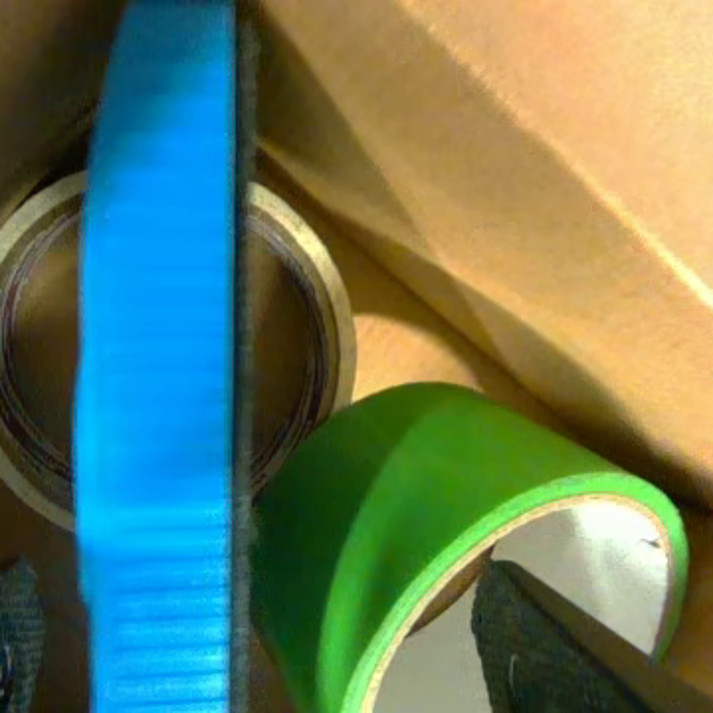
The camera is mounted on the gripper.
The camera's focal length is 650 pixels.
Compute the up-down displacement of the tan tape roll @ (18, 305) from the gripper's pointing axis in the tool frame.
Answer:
Up by 0.7 in.
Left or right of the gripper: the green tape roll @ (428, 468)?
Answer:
Right.
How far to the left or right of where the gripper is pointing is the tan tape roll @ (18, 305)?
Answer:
Left by 2.3 in.
